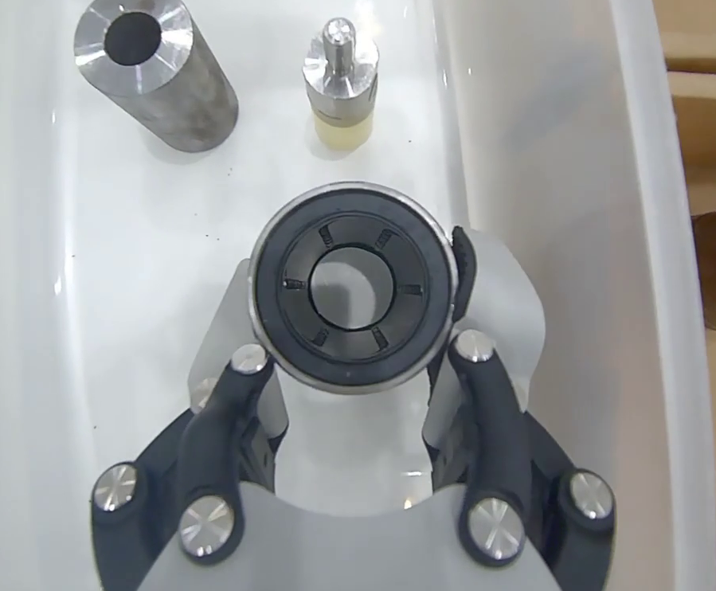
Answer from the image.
i need the depth for pixel column 663, row 402
A: 21.8 centimeters B: 12.2 centimeters C: 3.8 centimeters D: 6.8 centimeters
D
What's the distance to pixel column 636, row 379 from the camera position?
A: 1.6 centimeters B: 15.9 centimeters C: 3.5 centimeters D: 7.4 centimeters
D
Less than 10 centimeters between the lens and pixel column 345, row 117?
A: Yes B: No
B
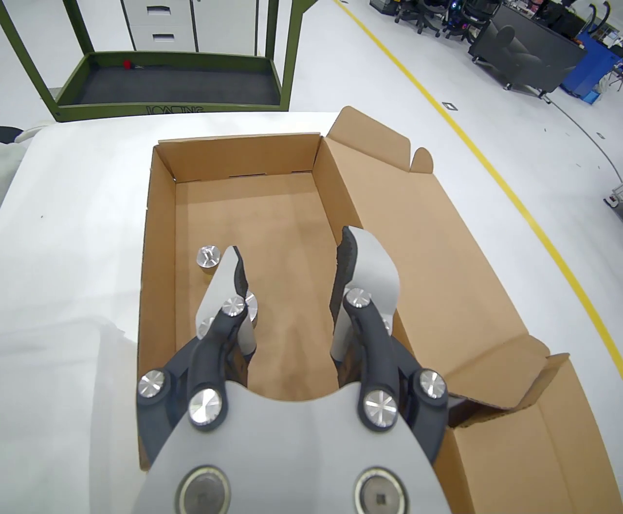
i need the depth for pixel column 75, row 324
A: 11.1 centimeters B: 15.9 centimeters C: 22.9 centimeters
C
What's the distance to pixel column 192, row 136 from the camera position?
A: 74.2 centimeters B: 9.9 centimeters C: 19.3 centimeters D: 37.9 centimeters
D
Less than 61 centimeters between the lens and pixel column 273, row 38?
A: No B: Yes
A
